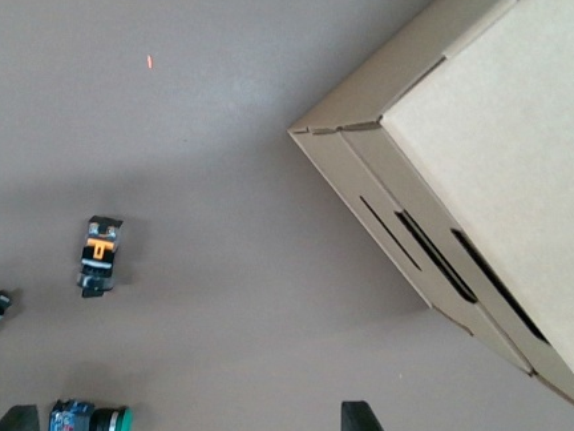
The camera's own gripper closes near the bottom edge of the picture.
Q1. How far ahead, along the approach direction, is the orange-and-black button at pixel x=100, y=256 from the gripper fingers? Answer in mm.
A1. About 314 mm.

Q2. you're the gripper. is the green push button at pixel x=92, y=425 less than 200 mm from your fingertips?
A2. No.

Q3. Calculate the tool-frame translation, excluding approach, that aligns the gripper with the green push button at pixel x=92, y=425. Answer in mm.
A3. Left 119 mm; down 181 mm.

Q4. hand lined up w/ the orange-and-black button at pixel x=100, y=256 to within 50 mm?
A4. No.

